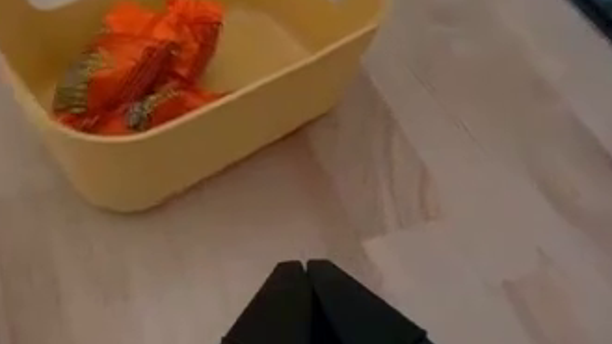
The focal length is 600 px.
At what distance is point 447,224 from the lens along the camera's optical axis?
26.3 cm

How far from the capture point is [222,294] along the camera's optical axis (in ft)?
0.737

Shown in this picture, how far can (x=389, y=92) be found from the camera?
308 mm

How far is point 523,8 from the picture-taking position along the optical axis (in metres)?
0.369

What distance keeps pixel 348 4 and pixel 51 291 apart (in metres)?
0.175

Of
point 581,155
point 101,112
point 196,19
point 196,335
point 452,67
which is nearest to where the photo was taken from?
point 196,335

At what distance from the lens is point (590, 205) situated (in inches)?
11.12

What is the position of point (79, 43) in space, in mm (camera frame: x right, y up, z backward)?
(-105, 59, -269)

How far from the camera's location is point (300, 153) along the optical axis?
0.896ft

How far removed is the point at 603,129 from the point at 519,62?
0.055 meters

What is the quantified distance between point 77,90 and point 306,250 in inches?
4.42

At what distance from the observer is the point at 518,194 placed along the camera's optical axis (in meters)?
0.280

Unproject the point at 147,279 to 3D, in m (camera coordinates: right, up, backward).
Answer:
(-0.060, -0.041, -0.223)

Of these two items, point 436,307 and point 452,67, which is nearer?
point 436,307

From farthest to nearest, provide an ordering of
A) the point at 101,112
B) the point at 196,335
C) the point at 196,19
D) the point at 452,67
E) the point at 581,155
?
1. the point at 452,67
2. the point at 581,155
3. the point at 196,19
4. the point at 101,112
5. the point at 196,335

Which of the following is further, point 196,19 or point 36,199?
point 196,19

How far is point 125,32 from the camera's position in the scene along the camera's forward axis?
0.245 m

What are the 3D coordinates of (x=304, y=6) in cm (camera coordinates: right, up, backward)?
(-0.2, 8.1, -29.8)

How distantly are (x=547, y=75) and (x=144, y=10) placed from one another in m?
0.213

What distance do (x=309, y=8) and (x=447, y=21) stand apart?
0.096 metres

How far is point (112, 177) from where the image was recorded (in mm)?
211

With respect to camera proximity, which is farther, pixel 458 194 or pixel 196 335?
pixel 458 194

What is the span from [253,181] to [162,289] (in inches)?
2.50
